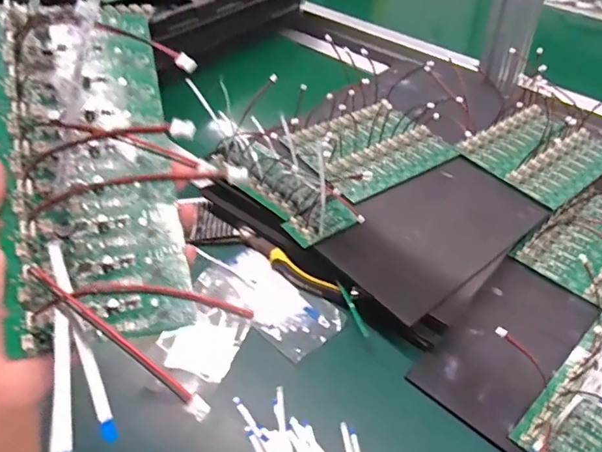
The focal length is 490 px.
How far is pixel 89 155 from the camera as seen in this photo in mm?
270

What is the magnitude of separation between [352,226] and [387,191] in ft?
0.272

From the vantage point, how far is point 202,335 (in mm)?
519

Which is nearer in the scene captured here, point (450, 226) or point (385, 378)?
point (385, 378)

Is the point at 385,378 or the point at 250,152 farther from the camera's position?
the point at 250,152

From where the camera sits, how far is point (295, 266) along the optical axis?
0.569 meters

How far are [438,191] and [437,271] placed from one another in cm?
13.6

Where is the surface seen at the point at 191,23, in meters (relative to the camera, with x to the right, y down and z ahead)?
(-0.188, -0.350, 0.861)

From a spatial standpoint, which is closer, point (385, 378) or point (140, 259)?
point (140, 259)

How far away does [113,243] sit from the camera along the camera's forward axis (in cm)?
26.0

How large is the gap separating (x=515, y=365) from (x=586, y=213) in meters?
0.277

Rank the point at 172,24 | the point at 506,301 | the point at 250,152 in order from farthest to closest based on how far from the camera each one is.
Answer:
1. the point at 172,24
2. the point at 250,152
3. the point at 506,301

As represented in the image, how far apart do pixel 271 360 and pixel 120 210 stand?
11.16 inches

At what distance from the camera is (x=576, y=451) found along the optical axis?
0.408 meters

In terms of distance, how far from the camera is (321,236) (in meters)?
0.541

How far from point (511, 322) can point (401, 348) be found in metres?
0.124

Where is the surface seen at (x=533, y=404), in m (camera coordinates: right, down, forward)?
(0.216, 0.166, 0.440)

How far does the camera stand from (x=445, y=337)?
494 millimetres

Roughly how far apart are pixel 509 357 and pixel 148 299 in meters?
0.369

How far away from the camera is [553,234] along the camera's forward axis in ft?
1.952

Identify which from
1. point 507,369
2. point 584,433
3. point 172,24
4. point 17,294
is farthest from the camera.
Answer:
point 172,24

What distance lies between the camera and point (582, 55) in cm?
121.0

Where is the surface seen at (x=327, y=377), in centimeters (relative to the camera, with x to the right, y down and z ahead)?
(2.6, 14.9, 47.9)
